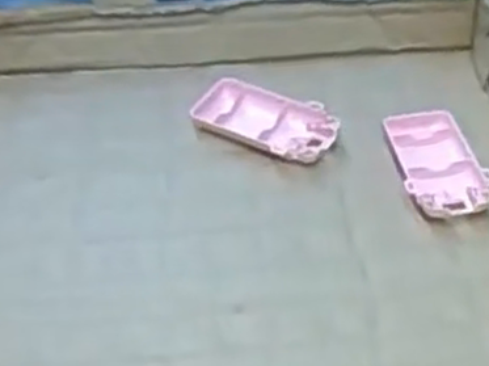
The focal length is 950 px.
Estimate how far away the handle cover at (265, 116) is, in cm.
62.5
